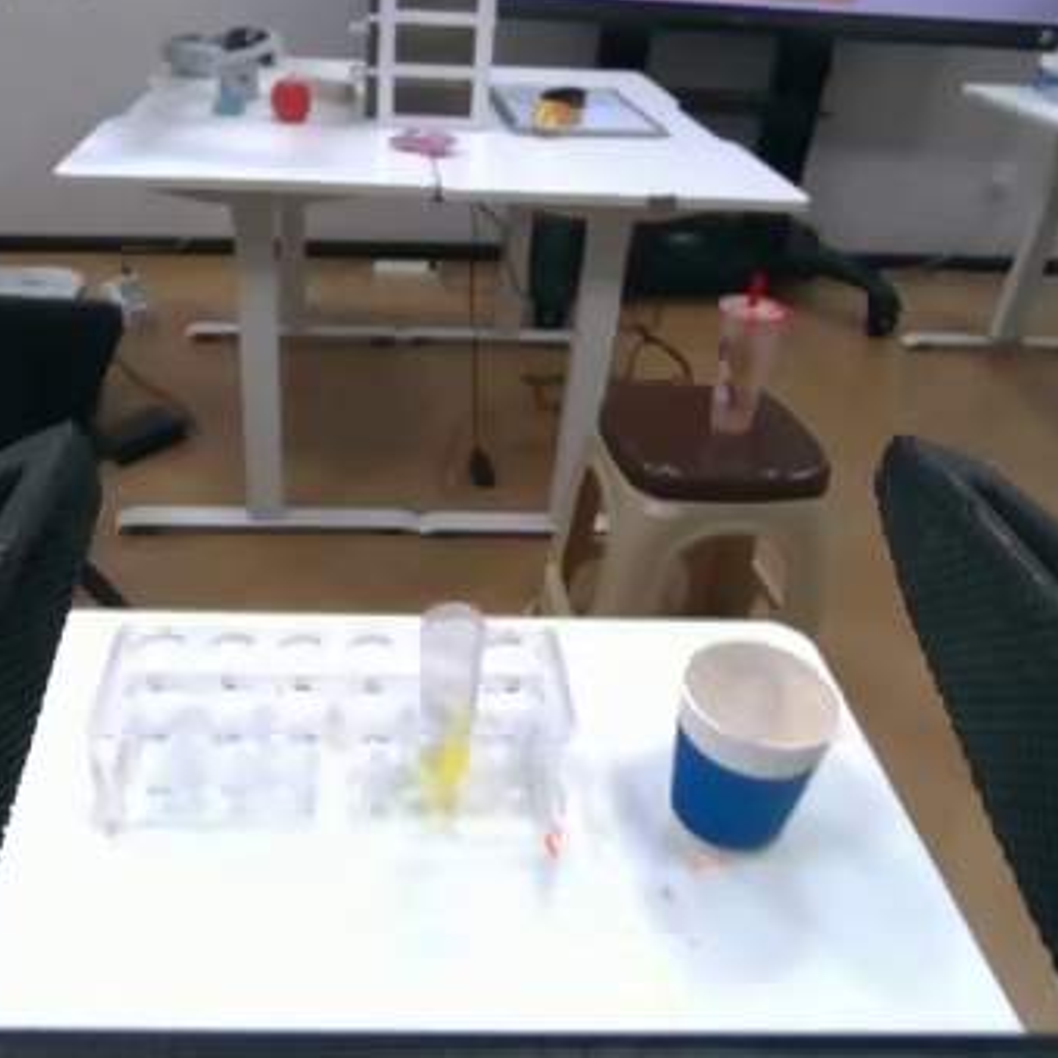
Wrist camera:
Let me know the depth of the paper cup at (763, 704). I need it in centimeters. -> 48.3
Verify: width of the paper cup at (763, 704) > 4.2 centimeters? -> Yes.
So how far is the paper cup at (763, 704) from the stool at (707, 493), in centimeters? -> 88.1
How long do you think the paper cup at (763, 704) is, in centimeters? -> 10.0
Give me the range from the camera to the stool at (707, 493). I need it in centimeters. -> 132.9
